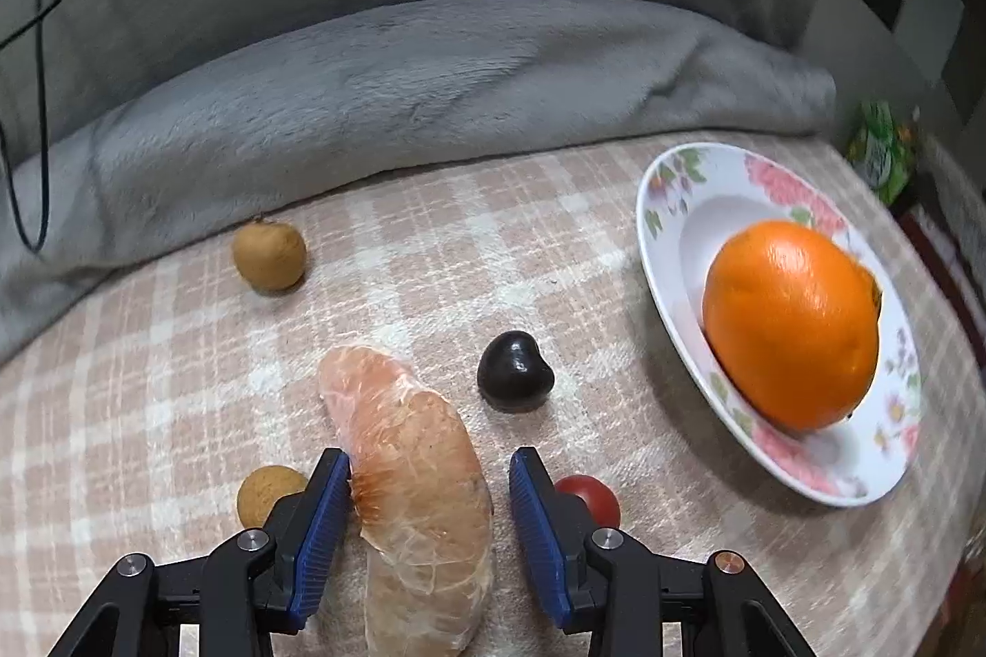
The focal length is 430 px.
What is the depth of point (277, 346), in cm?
15.1
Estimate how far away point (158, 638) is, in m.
0.053
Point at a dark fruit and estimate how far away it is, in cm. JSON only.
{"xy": [513, 374], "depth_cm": 12.6}
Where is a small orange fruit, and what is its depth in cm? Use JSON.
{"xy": [789, 309], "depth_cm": 8.9}
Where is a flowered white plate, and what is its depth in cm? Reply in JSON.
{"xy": [700, 194], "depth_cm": 15.7}
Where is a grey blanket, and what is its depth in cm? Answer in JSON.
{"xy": [302, 113], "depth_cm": 15.1}
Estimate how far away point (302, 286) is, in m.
0.164
